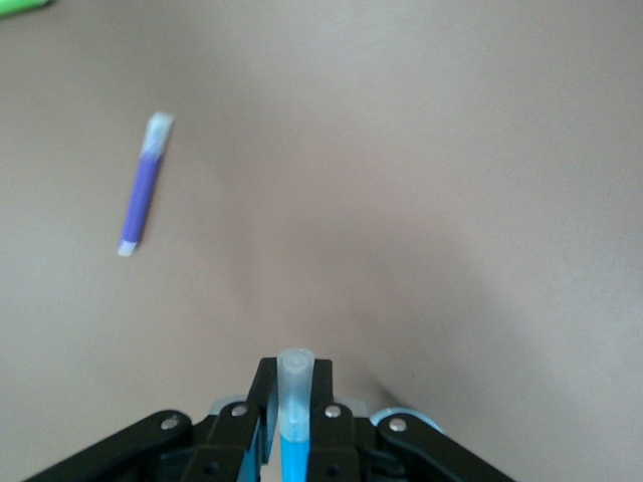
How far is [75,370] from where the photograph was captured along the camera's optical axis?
42.7cm

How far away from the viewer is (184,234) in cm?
35.7

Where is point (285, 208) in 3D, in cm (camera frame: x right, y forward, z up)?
(-3.2, 33.1, 2.9)

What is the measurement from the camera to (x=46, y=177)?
373 millimetres

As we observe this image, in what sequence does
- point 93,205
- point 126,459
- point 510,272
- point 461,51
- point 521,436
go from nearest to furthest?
1. point 126,459
2. point 461,51
3. point 510,272
4. point 521,436
5. point 93,205

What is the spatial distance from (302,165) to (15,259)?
0.330 metres

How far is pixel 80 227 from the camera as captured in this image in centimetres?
37.8

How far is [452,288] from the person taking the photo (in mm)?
318

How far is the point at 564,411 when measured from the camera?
1.065 ft

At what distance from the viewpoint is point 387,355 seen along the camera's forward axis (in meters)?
0.345

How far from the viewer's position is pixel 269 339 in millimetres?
366

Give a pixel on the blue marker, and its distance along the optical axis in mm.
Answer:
[291,452], 159 mm

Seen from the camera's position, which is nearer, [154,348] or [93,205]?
[93,205]

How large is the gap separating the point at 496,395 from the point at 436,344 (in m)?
0.068

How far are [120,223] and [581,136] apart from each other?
1.285ft

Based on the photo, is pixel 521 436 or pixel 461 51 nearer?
pixel 461 51

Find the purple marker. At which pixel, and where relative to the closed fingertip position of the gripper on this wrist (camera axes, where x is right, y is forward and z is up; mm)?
(144, 186), offset (-150, 182, 110)

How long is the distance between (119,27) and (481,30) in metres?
0.288

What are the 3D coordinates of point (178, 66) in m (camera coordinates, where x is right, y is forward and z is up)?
(-0.121, 0.320, 0.146)
